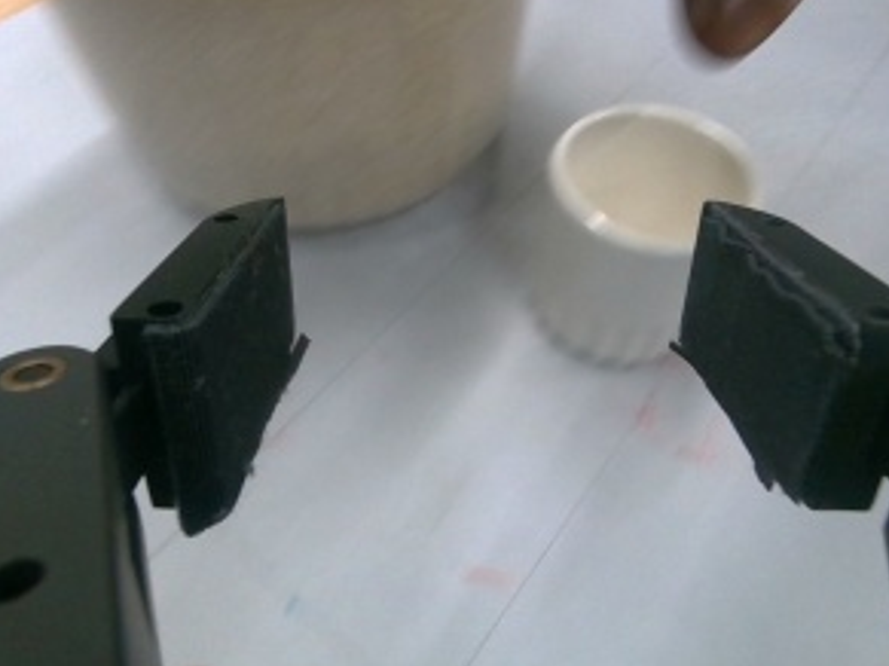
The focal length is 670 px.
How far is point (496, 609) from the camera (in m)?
0.193
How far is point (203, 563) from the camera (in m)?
0.199
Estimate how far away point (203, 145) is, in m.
0.220
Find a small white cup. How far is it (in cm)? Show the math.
Position in the image: (646, 160)
Edges: (555, 337), (693, 113)
Size in pixels = sqrt((693 - 555)**2 + (337 - 113)**2) = 263 px
Physical size ~ 8.7 cm
Distance = focal length * physical size / size in pixels = 670 * 8.7 / 263 = 22.2 cm
